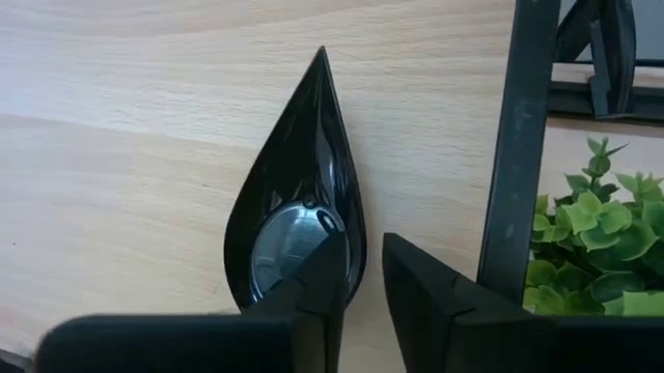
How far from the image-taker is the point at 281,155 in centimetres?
11.6

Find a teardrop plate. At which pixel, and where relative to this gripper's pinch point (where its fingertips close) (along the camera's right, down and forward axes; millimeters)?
(301,197), offset (-21, -15, 3)

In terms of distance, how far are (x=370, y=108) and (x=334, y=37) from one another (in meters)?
0.04

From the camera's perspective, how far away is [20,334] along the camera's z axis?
6.14 inches

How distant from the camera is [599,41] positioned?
0.23 m

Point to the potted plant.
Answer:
[591,249]

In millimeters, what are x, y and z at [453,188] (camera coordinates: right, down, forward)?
(44, 1, 121)

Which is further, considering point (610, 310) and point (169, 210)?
point (169, 210)

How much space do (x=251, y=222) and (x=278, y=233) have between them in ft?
0.04

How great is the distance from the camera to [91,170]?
0.539 feet

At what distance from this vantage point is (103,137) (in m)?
0.17

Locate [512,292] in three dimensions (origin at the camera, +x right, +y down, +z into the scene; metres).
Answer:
(0.047, 0.027, 0.087)

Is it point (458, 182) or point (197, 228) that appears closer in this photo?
point (458, 182)

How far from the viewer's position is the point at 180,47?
0.16 metres

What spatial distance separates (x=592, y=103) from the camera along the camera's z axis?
23.6cm

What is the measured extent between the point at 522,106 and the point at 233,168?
0.355 ft

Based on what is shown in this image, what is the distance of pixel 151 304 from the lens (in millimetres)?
142

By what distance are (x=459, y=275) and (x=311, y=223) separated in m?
0.05

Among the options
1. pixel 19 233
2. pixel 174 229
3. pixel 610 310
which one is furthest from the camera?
pixel 19 233

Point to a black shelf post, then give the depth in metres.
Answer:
(519, 145), 0.091 metres
